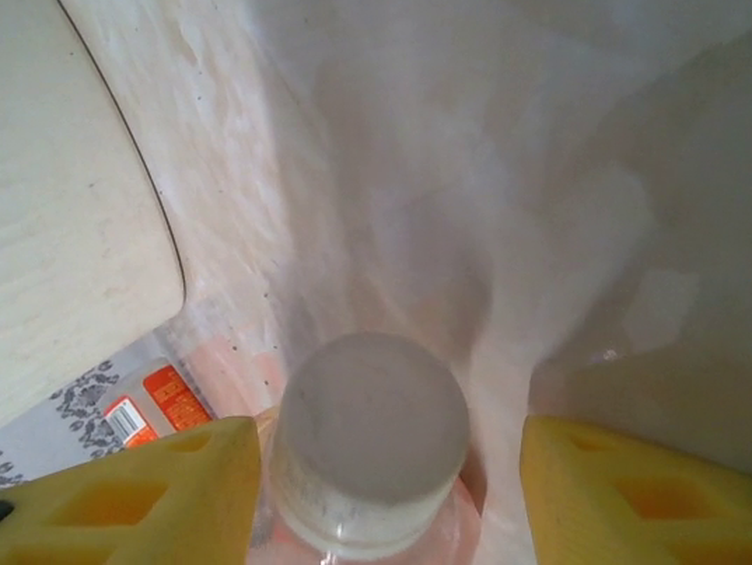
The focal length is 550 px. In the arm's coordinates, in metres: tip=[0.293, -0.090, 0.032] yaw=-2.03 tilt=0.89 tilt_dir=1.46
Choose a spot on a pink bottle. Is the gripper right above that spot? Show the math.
Pink bottle: at (366, 442)
Going straight down, the gripper lands at: (390, 442)
Error right in the picture ≈ 0.000 m
Error up in the picture ≈ 0.007 m
Picture right, in the arm's axes = (cos(yaw), sin(yaw)) = (cos(-2.03), sin(-2.03)) = (-0.443, -0.896)
Picture up, in the arm's axes = (-sin(yaw), cos(yaw)) = (0.896, -0.443)
Move = error right × picture right + error up × picture up = 0.000 × (-0.443, -0.896) + 0.007 × (0.896, -0.443) = (0.006, -0.003) m
Target = tip + move = (0.293, -0.090) + (0.006, -0.003) = (0.299, -0.093) m
Distance to move = √(0.006² + (-0.003)²) = 0.007 m
Lined up (within 0.02 m)? 0.007 < 0.02, so yes
